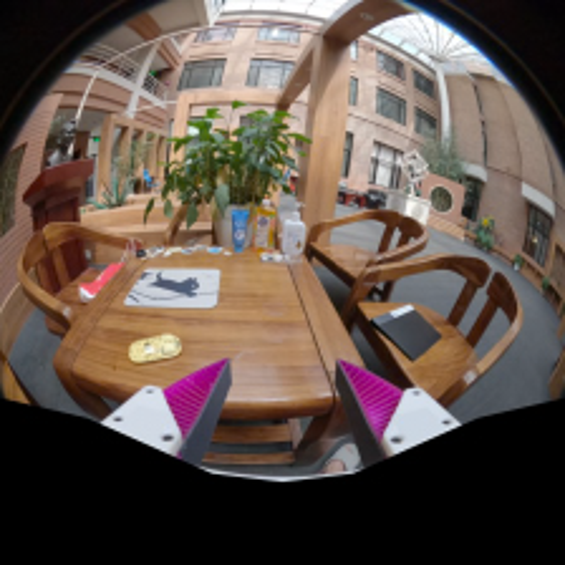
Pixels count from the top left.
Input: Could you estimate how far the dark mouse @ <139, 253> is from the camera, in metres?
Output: 0.695 m, roughly.
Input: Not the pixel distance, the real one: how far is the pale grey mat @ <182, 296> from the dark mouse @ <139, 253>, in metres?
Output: It's about 0.355 m.
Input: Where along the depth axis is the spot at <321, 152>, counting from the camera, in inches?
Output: Estimated at 63.6 in.
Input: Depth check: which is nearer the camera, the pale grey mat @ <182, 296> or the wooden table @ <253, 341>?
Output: The wooden table.
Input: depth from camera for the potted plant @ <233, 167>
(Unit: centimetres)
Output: The depth is 114.1 cm.
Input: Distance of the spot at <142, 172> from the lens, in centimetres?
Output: About 479.1 cm from the camera.
